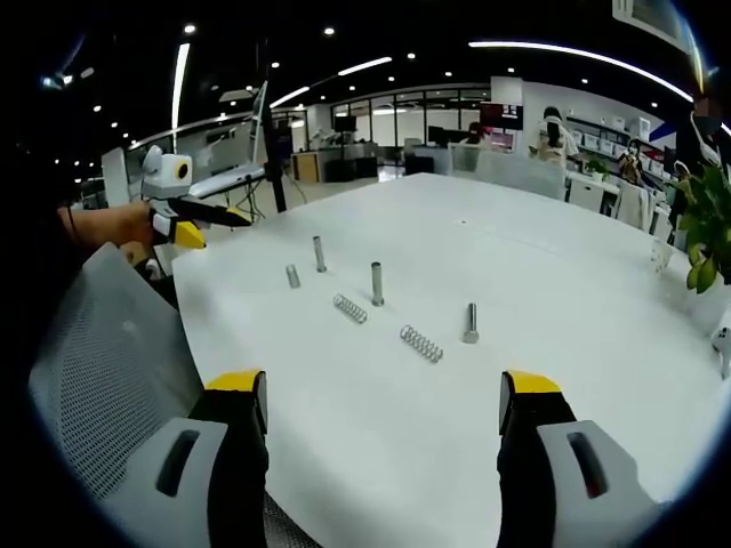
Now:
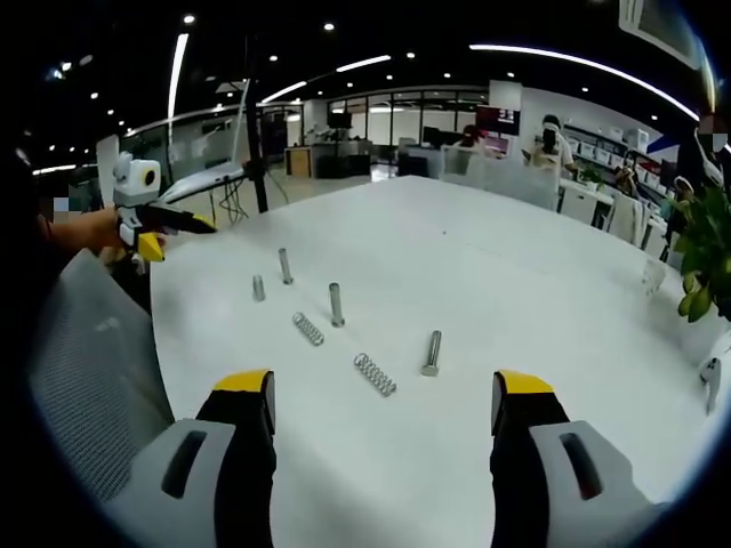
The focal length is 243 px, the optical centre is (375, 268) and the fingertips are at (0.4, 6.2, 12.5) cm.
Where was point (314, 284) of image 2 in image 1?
[349, 270]
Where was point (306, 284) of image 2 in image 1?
[341, 271]
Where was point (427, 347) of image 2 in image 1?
[465, 317]
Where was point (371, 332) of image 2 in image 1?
[411, 308]
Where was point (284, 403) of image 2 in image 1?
[325, 381]
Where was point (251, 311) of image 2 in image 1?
[287, 298]
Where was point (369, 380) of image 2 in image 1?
[416, 350]
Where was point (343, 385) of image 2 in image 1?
[388, 357]
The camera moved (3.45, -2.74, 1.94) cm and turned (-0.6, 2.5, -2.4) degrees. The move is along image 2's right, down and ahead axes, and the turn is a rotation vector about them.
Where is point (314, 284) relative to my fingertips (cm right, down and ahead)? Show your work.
In image 1: (349, 270)
Lens distortion: too large to triangulate
Estimated depth ≈ 36.5 cm
Right of the camera ≈ -9.4 cm
Down from the camera ≈ 2.5 cm
Offset = (right, down, depth) - fingertips = (-9.4, 2.5, 36.5) - (0.4, 6.2, 12.5) = (-9.8, -3.7, 24.0) cm
Between the fingers? no
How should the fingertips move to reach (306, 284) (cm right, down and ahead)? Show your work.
In image 1: (341, 271)
Lens distortion: too large to triangulate
Estimated depth ≈ 36.5 cm
Right of the camera ≈ -10.7 cm
Down from the camera ≈ 2.5 cm
Offset = (right, down, depth) - fingertips = (-10.7, 2.5, 36.5) - (0.4, 6.2, 12.5) = (-11.1, -3.7, 24.0) cm
Between the fingers? no
